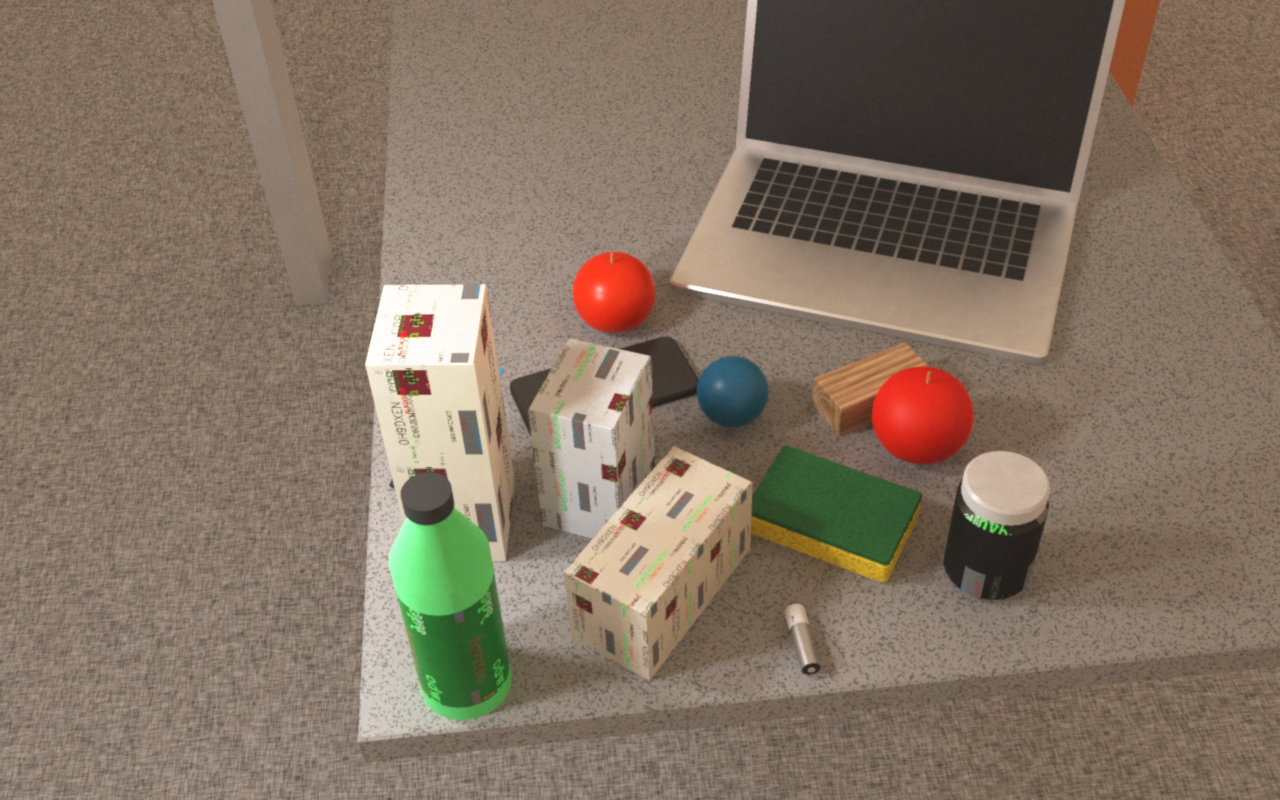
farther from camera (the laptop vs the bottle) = the laptop
